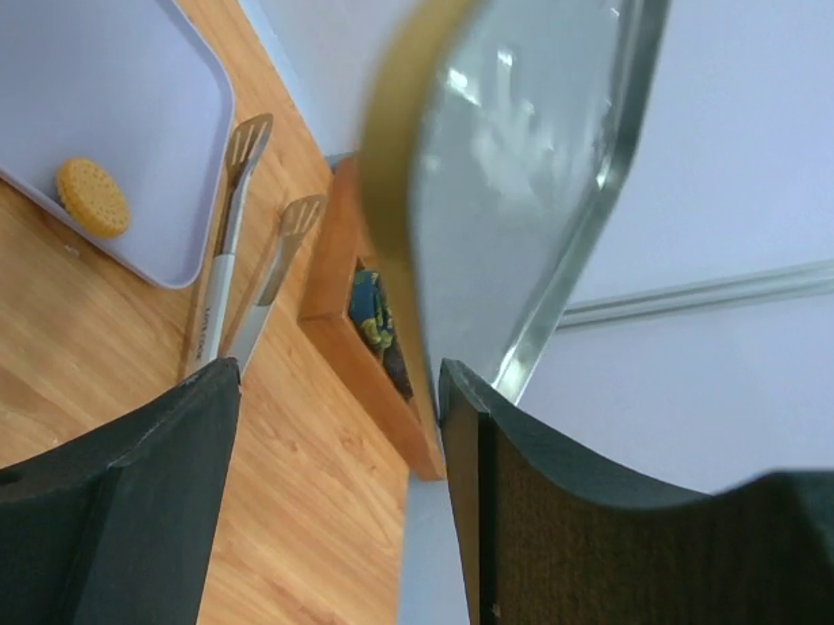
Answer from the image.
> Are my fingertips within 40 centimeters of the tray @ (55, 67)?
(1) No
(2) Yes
2
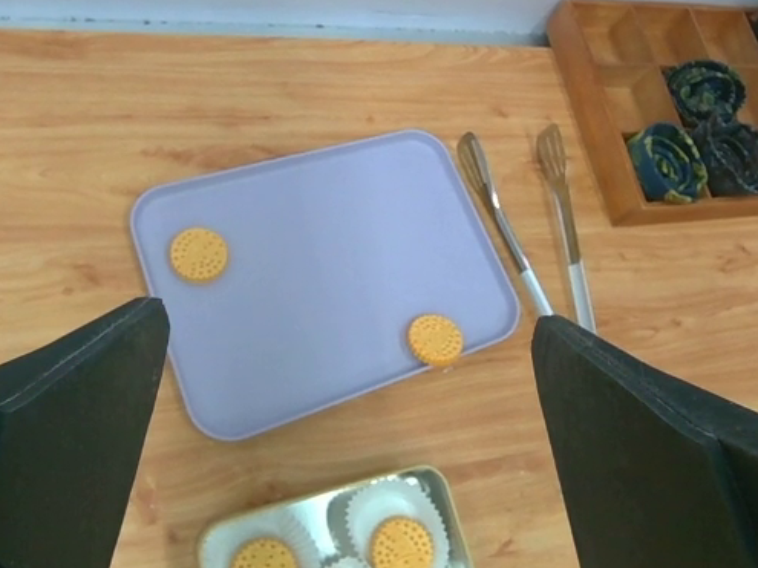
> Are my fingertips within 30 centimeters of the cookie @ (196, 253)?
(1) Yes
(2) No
2
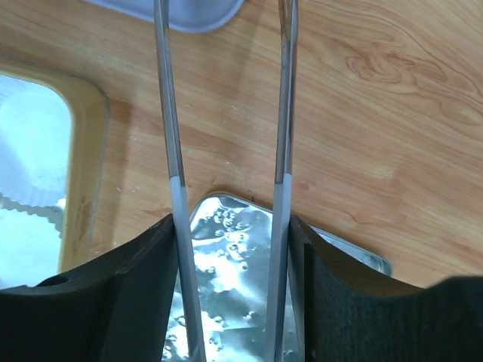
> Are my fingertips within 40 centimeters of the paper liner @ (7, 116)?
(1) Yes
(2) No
1
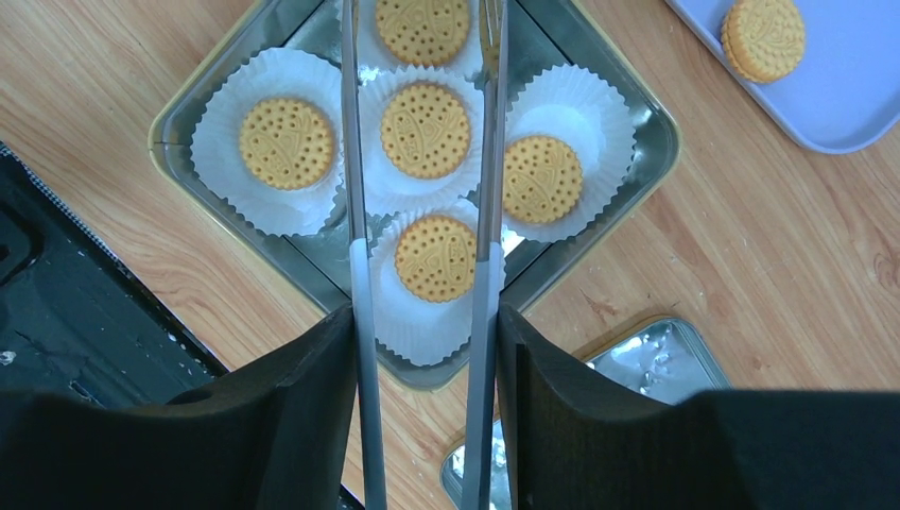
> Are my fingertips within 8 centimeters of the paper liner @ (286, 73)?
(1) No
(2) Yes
1
